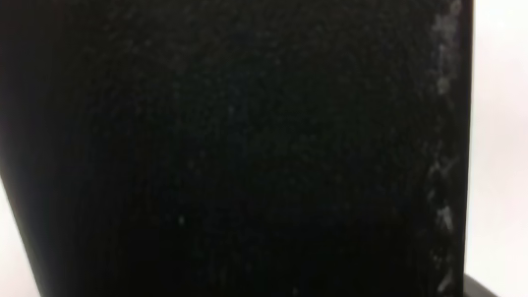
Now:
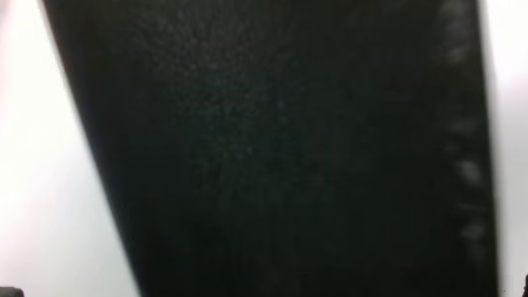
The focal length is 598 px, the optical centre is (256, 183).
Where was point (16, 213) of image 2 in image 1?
out of view
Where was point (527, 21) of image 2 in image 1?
out of view
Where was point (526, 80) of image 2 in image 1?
out of view
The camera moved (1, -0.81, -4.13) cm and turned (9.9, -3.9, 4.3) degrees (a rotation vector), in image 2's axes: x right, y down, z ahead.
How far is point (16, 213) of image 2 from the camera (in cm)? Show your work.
In image 1: out of view, so can't triangulate
Estimated depth ≈ 40.3 cm
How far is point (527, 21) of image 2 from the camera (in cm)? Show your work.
In image 1: out of view, so can't triangulate
Estimated depth ≈ 38.0 cm
